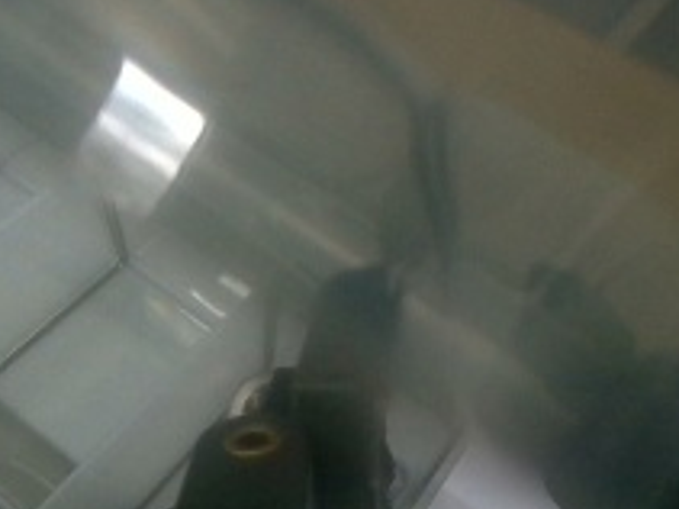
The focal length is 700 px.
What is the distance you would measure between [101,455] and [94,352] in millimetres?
27

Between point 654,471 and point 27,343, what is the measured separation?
151 millimetres

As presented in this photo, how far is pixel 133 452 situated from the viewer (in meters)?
0.161

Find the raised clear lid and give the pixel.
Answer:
[484,117]

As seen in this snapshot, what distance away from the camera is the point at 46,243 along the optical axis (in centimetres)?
16.3

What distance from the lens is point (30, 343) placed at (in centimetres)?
17.6

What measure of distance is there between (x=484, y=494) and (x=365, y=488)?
103 mm

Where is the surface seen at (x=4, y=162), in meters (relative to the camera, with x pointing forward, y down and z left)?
(0.204, -0.025, 0.093)

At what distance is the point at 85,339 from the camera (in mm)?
178

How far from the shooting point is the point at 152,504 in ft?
0.491

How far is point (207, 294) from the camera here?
0.613 ft

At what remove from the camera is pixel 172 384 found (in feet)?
0.567

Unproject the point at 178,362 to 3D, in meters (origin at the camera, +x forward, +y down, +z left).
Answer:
(0.176, 0.027, 0.040)

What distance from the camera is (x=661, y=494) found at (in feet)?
0.230

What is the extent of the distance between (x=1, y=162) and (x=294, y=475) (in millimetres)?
172
